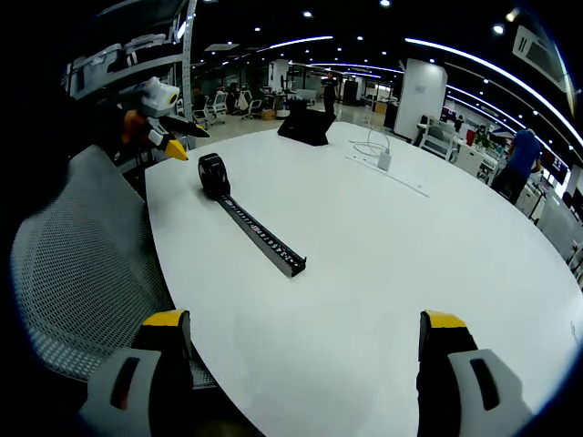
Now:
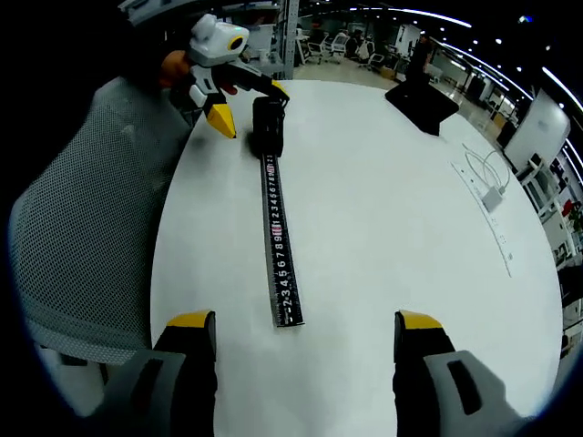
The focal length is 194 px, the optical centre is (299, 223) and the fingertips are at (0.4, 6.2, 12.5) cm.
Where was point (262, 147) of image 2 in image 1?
[215, 191]
